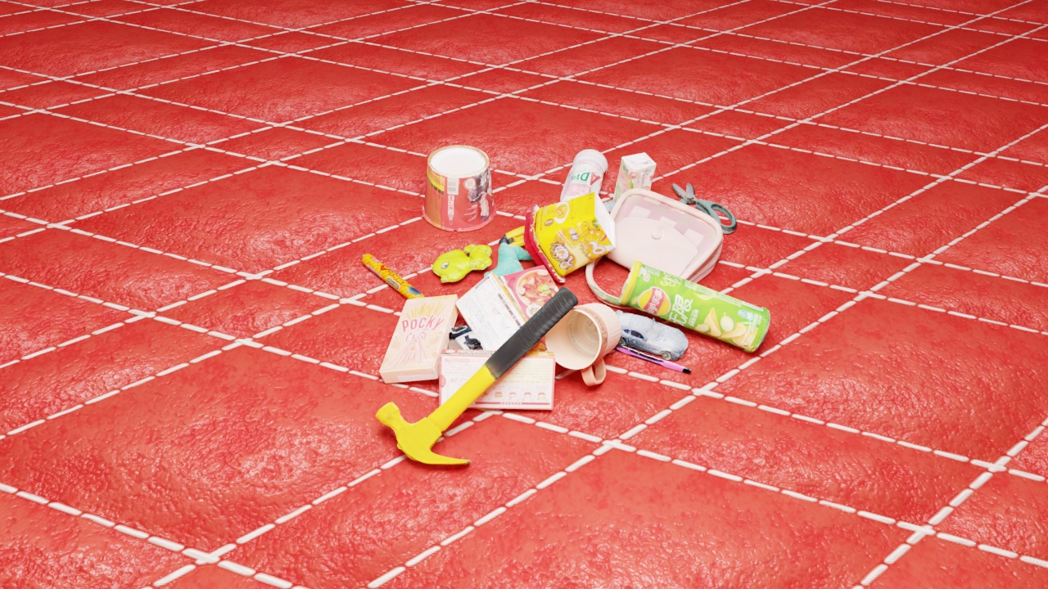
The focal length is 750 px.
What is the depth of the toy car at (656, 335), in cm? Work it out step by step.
Opposite edges: (617, 315), (688, 341)
Actual size across the line of sight ~ 11.4 cm
Size in the image = sqrt((688 - 617)**2 + (341 - 315)**2) = 76 px
Distance from the camera = focal length * actual size / size in the image = 750 * 11.4 / 76 = 112.5 cm
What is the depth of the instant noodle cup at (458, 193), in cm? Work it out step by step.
Opposite edges: (458, 145), (458, 231)
Actual size across the line of sight ~ 15.4 cm
Size in the image = 231 - 145 = 86 px
Distance from the camera = focal length * actual size / size in the image = 750 * 15.4 / 86 = 134.3 cm
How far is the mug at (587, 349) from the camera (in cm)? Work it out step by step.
Opposite edges: (609, 306), (564, 367)
Actual size across the line of sight ~ 10.8 cm
Size in the image = sqrt((609 - 564)**2 + (367 - 306)**2) = 76 px
Distance from the camera = focal length * actual size / size in the image = 750 * 10.8 / 76 = 106.6 cm
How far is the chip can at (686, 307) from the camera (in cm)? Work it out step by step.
Opposite edges: (625, 281), (766, 333)
Actual size across the line of sight ~ 22.6 cm
Size in the image = sqrt((766 - 625)**2 + (333 - 281)**2) = 150 px
Distance from the camera = focal length * actual size / size in the image = 750 * 22.6 / 150 = 113.0 cm
